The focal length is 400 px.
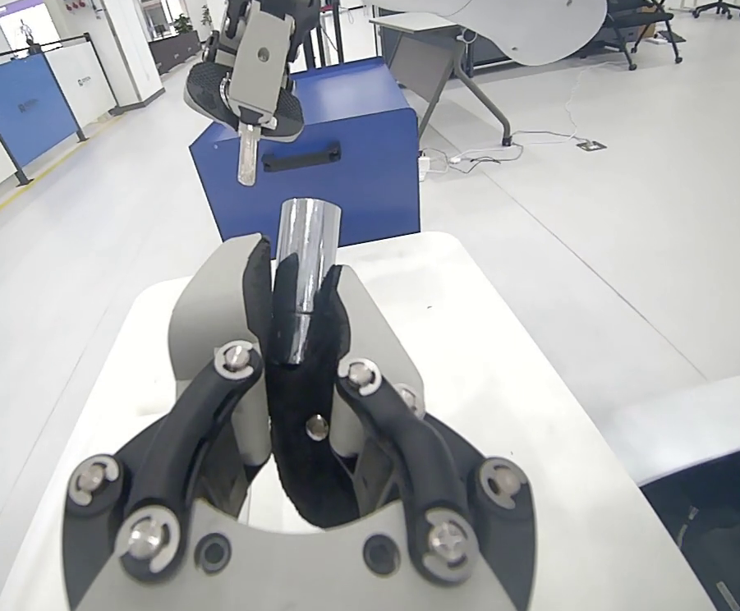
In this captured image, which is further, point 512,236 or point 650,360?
point 512,236

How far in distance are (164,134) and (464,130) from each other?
121.87 inches

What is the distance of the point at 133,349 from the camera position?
56.4cm

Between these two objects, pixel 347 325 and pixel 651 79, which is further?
pixel 651 79

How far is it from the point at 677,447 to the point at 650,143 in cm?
230.4

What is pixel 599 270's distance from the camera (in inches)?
61.74

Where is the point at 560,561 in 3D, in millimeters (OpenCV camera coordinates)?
(151, 203, 341)

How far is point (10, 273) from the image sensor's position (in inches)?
76.90

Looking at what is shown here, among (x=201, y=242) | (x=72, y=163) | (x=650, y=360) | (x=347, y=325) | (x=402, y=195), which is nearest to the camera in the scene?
(x=347, y=325)

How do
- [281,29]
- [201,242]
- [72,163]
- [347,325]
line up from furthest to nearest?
[72,163] > [201,242] > [281,29] > [347,325]

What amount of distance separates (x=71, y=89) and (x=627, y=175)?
18.688ft

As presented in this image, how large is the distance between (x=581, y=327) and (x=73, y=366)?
181.2 centimetres

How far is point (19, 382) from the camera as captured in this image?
4.293ft

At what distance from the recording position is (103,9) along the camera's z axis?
13.456ft

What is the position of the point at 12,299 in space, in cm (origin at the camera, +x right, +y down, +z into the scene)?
(-185.4, -1.9, 174.2)

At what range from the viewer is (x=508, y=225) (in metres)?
1.86

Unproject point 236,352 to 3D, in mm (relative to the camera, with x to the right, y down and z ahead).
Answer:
(-29, 11, 84)

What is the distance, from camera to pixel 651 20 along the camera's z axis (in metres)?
3.49

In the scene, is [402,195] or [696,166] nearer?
[402,195]

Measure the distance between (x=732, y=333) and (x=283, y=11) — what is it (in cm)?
160.5

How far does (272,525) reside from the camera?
14.61 inches

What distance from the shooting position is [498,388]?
1.565 ft

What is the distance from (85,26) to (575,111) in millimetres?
5773
